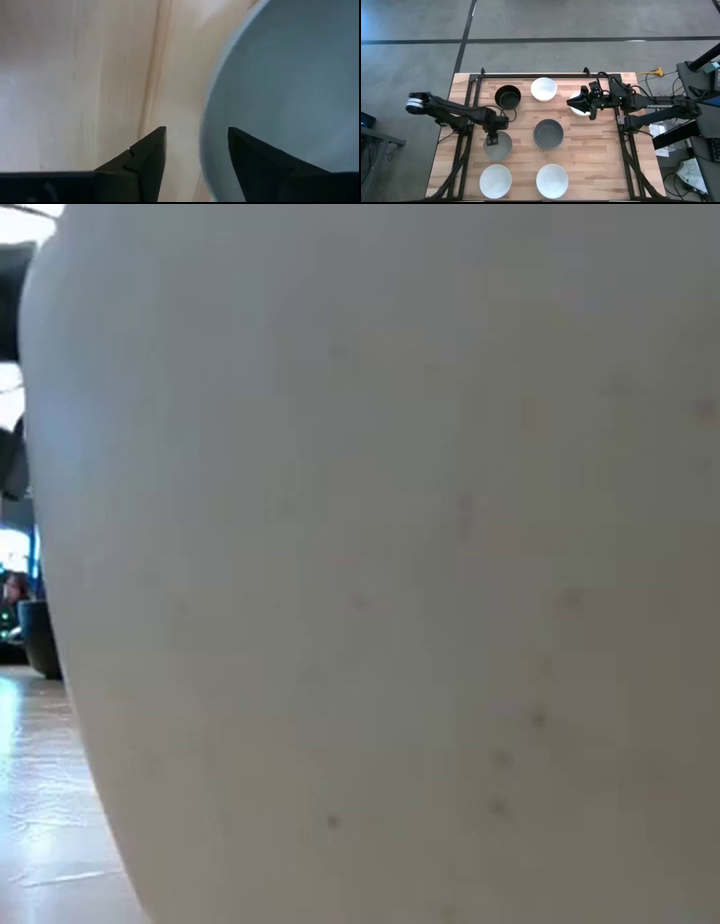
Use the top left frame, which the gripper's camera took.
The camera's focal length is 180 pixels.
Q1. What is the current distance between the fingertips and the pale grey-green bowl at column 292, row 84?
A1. I estimate 3.8 in.

